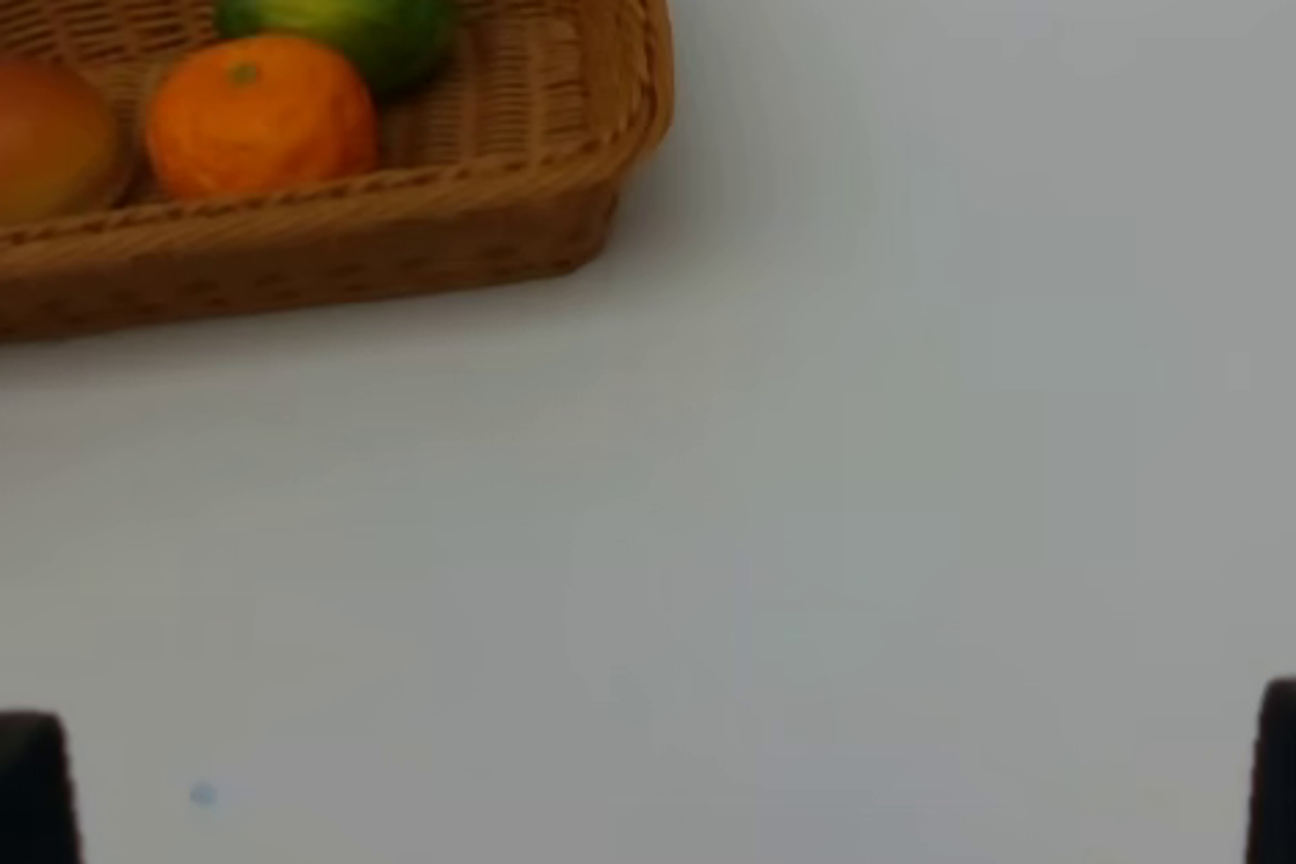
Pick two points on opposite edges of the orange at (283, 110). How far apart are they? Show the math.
True span ≈ 7.2 cm
Opposite edges: (147, 130), (370, 98)
Apparent span = √((370 − 147)² + (130 − 98)²) = 225 px
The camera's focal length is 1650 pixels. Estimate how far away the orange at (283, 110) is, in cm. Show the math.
Depth = focal length × true span ÷ apparent span = 1650 × 7.2 ÷ 225 = 52.8 cm
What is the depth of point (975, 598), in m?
0.444
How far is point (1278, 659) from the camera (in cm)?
42.0
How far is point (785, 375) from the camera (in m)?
0.507
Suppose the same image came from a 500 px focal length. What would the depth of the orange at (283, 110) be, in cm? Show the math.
Depth = focal length × true span ÷ apparent span = 500 × 7.2 ÷ 225 = 16.0 cm
